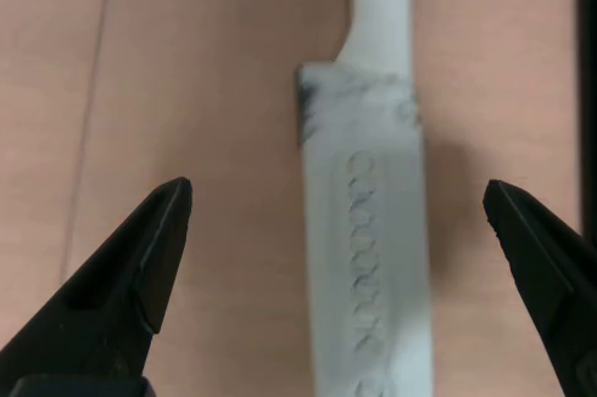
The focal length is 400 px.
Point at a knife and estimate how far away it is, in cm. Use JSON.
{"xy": [368, 262], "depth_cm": 15.8}
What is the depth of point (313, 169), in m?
0.168
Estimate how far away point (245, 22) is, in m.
0.190
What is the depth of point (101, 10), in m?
0.191
